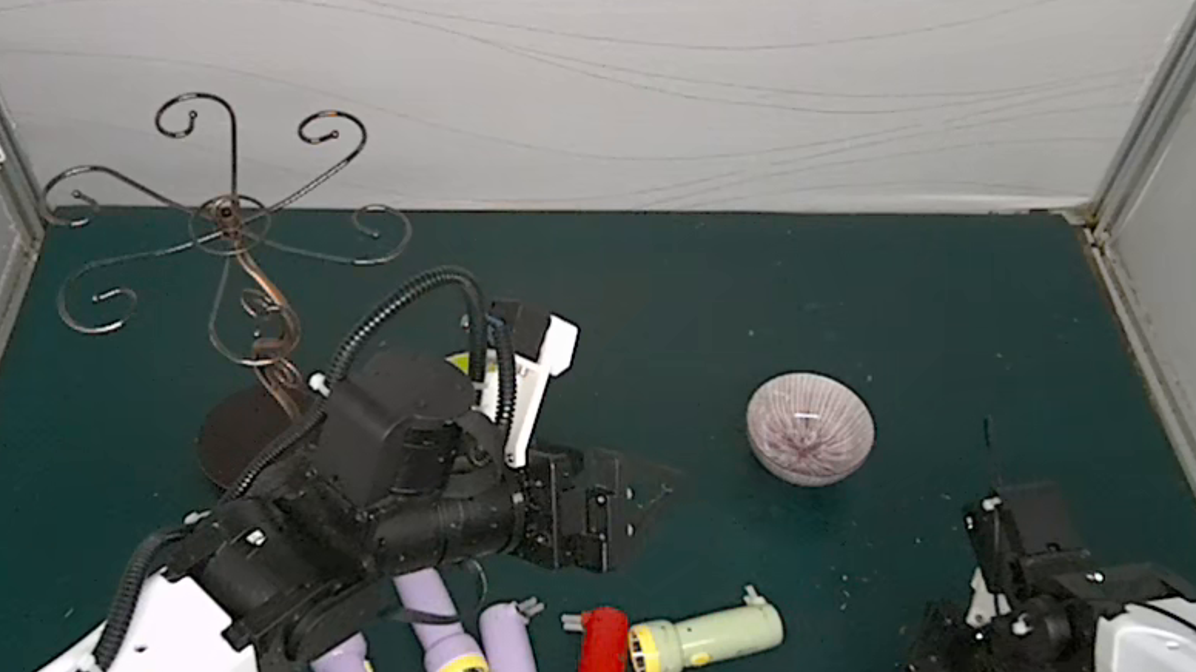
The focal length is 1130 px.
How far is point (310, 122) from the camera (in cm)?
84.1
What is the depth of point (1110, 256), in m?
1.277
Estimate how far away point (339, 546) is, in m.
0.563
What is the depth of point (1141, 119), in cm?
116.7
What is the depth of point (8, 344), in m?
1.140
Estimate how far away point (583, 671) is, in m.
0.885
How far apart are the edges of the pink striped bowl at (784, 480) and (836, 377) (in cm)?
10.6
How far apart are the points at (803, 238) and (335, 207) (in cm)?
61.3
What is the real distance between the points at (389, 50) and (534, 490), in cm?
60.9
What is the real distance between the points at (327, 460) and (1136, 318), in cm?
100.2
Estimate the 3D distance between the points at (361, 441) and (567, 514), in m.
0.141
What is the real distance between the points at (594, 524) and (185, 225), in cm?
36.9
